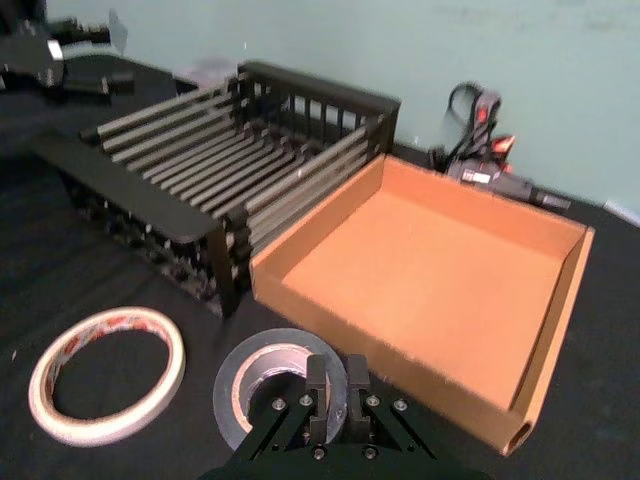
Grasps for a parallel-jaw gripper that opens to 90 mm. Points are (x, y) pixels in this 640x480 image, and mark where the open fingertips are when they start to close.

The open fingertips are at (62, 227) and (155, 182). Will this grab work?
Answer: Yes

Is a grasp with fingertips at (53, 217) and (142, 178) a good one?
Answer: Yes

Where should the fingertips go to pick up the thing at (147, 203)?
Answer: [[97, 256], [164, 186]]

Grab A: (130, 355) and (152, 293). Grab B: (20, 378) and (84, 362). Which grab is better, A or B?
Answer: B

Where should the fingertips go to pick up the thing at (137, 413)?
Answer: [[17, 431], [76, 394]]

